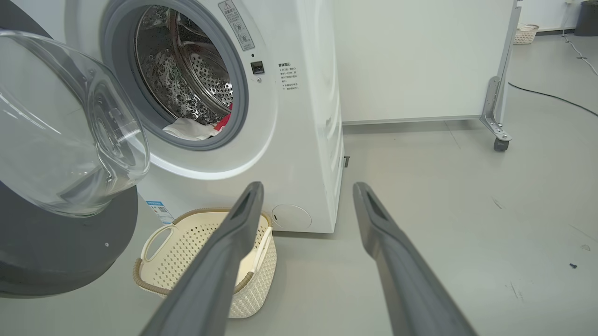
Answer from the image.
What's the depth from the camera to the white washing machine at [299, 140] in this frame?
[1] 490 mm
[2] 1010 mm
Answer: [1] 490 mm
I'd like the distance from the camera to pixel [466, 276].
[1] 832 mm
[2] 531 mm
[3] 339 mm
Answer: [2] 531 mm
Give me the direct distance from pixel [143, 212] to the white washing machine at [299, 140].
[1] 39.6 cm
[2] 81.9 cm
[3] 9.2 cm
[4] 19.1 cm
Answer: [2] 81.9 cm
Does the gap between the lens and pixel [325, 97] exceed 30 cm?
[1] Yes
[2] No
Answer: [1] Yes
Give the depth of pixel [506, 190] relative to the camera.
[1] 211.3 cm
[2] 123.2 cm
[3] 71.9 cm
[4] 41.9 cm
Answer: [3] 71.9 cm
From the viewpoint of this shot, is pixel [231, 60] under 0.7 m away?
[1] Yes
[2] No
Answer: [1] Yes
